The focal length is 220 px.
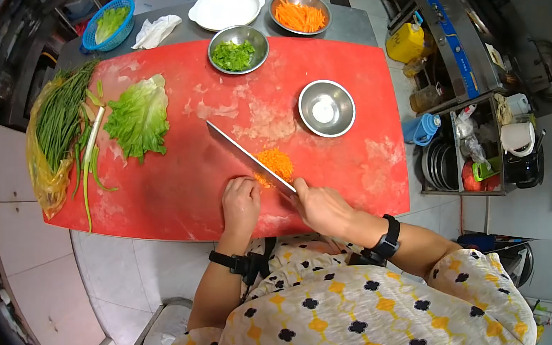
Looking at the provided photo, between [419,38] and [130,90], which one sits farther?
[419,38]

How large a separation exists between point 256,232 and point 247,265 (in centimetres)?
8.9

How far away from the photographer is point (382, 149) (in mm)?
517

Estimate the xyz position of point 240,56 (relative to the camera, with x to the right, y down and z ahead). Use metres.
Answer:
(-0.088, -0.276, 0.461)

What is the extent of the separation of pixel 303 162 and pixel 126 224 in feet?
1.553

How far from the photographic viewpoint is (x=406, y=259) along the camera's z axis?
0.923 ft

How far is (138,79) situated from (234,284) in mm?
538

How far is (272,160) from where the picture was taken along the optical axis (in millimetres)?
470

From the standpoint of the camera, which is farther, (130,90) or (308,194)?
(130,90)

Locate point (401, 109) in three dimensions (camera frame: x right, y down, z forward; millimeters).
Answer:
(983, -476, 1437)

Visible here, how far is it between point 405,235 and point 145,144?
1.799 ft

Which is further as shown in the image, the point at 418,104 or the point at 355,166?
the point at 418,104

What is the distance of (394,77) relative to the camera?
55.51 inches

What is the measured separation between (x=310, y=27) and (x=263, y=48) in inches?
6.50

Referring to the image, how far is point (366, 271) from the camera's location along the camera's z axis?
0.235 meters

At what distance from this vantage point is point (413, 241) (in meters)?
0.280

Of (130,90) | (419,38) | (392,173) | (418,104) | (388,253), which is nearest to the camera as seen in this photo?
(388,253)

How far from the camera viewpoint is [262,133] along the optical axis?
1.602 feet

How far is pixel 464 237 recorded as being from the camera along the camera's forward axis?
4.743 feet

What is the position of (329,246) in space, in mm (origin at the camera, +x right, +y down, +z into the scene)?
(115, 163, 443)

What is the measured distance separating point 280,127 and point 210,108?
0.171 meters

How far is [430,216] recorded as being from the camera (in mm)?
1387

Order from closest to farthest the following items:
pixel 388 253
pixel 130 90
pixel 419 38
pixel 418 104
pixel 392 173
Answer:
pixel 388 253 → pixel 130 90 → pixel 392 173 → pixel 419 38 → pixel 418 104
